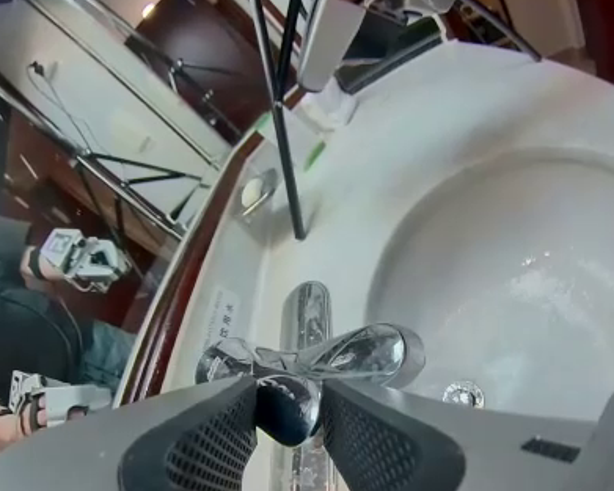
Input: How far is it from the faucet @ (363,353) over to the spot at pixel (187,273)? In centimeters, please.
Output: 21.6 centimeters
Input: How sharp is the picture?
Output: Somewhat soft and slightly blurry
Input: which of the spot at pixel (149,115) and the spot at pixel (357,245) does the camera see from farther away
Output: the spot at pixel (149,115)
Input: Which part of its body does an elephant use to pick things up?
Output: An elephant uses its trunk to pick things up.
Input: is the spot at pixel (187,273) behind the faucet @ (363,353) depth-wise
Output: yes
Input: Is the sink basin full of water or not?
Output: No, the basin is not full of water.
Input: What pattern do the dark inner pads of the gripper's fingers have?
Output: They are covered in a grid of small raised or recessed shapes.
